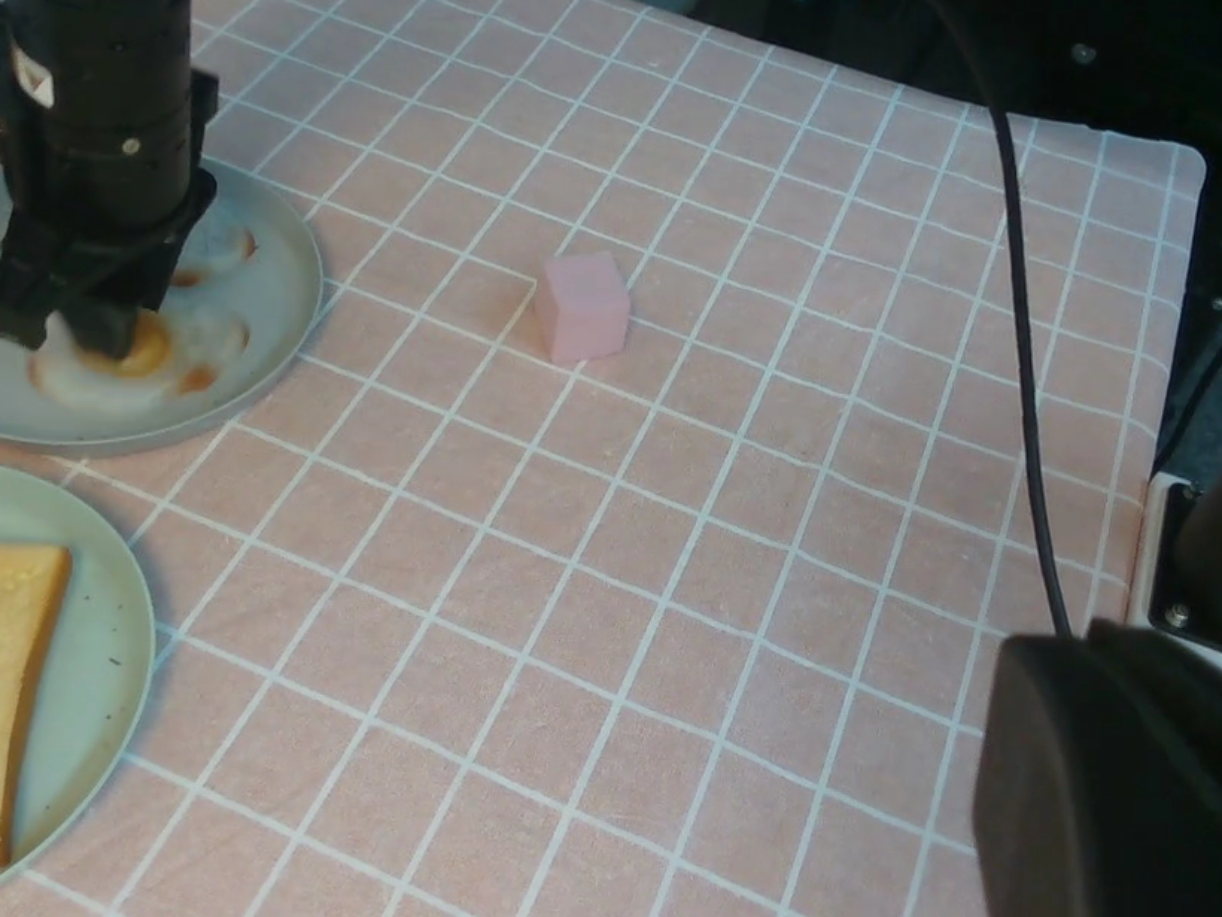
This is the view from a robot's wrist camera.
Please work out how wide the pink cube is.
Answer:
roughly 4.3 centimetres
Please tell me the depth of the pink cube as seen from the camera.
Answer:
Roughly 62.6 centimetres.
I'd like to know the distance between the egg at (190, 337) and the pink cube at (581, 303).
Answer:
That's roughly 18.2 centimetres.
